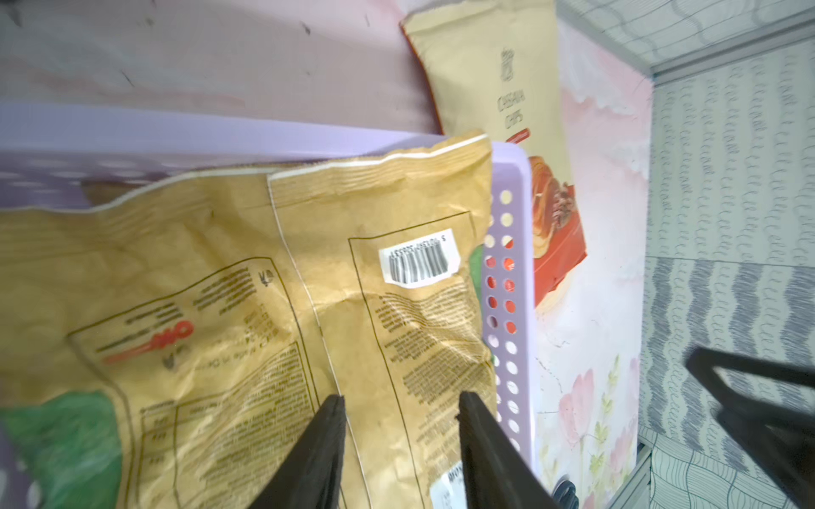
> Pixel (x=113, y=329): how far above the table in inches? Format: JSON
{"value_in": 2.9}
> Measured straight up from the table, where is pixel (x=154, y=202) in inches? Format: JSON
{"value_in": 2.5}
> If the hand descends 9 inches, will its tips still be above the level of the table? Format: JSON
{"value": false}
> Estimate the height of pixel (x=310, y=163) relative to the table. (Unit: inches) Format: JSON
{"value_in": 3.0}
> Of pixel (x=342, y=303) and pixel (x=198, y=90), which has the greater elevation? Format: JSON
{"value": "pixel (x=342, y=303)"}
